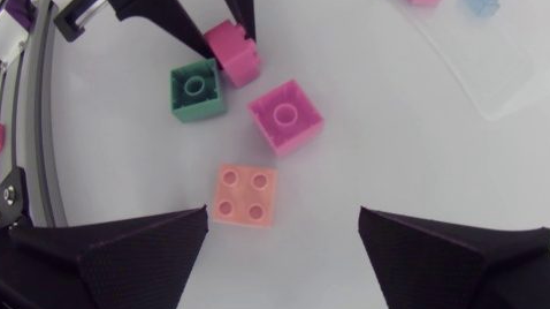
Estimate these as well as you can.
**Would the orange brick at 245,196 make it through a 8 cm-wide passage?**
yep

**Distance of the orange brick at 245,196 from the lens?**
about 13.4 cm

